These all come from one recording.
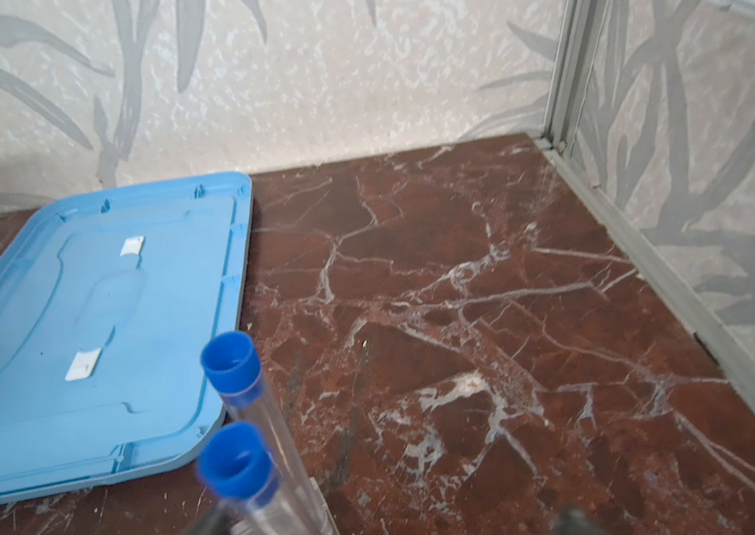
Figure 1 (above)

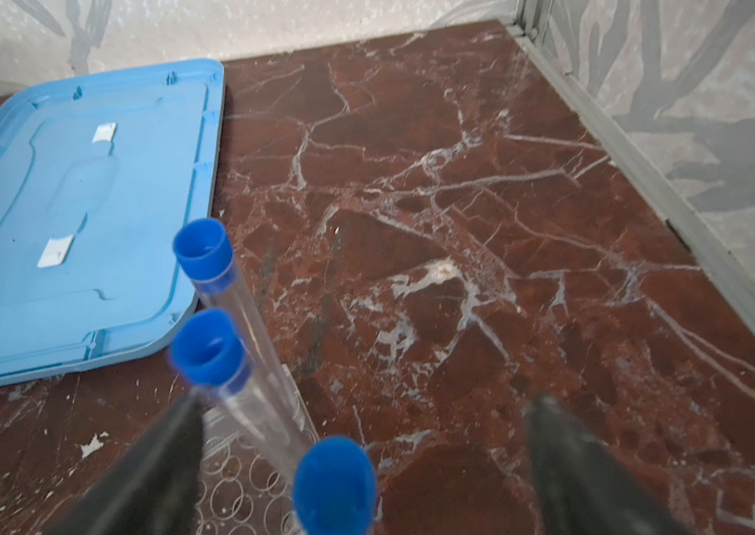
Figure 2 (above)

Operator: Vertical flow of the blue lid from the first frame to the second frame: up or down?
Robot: up
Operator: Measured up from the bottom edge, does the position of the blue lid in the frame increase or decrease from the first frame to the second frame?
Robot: increase
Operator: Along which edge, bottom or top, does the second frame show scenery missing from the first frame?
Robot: bottom
